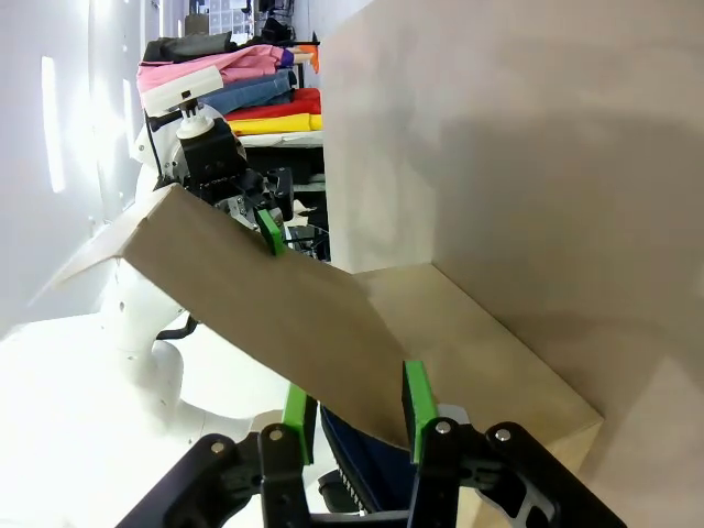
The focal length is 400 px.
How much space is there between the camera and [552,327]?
0.754 feet

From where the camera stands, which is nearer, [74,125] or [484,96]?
[484,96]

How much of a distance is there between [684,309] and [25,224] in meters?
3.020

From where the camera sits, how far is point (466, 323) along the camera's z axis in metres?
0.288

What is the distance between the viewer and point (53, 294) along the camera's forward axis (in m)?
2.355

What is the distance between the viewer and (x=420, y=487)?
9.0cm

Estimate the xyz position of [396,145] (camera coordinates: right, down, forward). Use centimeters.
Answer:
(4.9, -14.1, 43.1)

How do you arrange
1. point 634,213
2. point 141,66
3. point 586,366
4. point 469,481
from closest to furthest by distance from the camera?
1. point 469,481
2. point 634,213
3. point 586,366
4. point 141,66

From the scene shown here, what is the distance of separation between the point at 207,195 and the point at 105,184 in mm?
4132

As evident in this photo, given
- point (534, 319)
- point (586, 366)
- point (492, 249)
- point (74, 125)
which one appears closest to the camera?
point (586, 366)

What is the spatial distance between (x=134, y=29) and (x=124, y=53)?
27.17 inches

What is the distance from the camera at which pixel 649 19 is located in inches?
4.49

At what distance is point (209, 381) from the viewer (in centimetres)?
170.0

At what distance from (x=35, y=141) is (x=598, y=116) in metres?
3.233

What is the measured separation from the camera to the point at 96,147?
332.1 centimetres

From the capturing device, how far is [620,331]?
0.572 ft

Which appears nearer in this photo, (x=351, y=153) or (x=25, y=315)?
(x=351, y=153)

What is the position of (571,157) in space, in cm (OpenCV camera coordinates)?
(12.0, -6.3, 19.1)

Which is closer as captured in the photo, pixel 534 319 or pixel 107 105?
pixel 534 319

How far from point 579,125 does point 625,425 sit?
164mm

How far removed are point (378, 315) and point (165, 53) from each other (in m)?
1.797

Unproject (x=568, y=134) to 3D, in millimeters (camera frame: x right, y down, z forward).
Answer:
(119, -76, 189)

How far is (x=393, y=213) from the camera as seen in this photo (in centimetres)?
47.4
